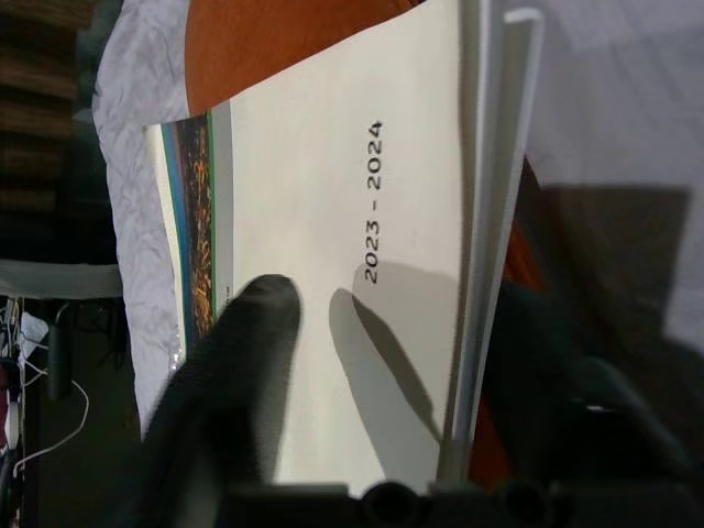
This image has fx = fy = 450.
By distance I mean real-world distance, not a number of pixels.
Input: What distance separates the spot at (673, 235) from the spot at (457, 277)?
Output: 4 in
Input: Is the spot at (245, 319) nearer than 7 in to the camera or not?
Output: yes
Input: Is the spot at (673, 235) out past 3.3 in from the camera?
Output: yes
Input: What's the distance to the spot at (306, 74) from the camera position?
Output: 5 in
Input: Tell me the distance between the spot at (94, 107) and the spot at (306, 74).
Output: 40 in
